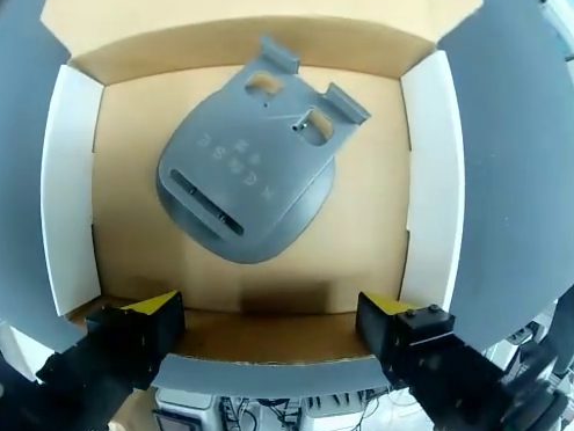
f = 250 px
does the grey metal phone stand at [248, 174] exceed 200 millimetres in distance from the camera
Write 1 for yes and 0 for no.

0

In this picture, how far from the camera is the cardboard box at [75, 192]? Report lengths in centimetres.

~10.7 centimetres

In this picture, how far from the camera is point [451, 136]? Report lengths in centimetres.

~9.5 centimetres

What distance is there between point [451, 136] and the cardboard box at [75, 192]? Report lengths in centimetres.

~21.0 centimetres

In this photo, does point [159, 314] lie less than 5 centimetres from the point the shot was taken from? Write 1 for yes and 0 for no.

0

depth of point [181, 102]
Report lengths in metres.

~0.120 metres

